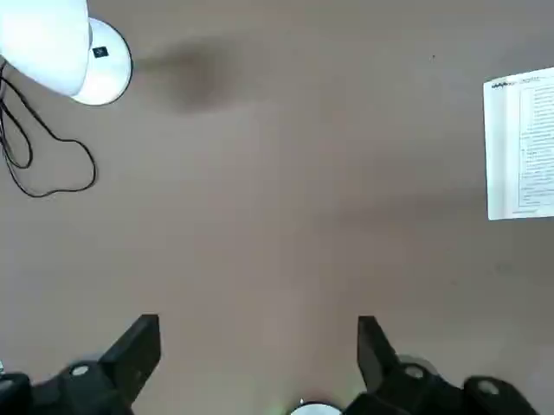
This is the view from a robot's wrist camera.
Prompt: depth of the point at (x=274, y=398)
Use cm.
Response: 71.0 cm.

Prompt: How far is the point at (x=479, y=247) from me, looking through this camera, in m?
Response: 0.613 m.

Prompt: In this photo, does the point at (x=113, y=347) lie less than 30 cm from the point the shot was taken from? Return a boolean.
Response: True

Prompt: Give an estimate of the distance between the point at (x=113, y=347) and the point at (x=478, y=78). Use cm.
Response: 64.4 cm.

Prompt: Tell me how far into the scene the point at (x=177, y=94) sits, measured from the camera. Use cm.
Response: 58.1 cm.

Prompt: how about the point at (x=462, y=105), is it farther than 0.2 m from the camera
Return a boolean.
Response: True

